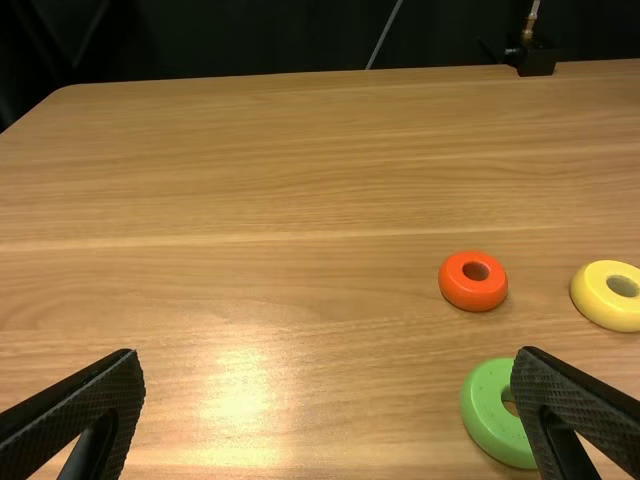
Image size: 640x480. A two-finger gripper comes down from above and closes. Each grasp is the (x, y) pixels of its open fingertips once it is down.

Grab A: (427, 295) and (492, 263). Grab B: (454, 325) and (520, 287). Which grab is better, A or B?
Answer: A

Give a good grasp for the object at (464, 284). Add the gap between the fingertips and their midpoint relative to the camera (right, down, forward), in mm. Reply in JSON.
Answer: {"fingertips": [[422, 273], [521, 305]], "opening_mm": 65, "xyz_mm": [98, 34, 260]}

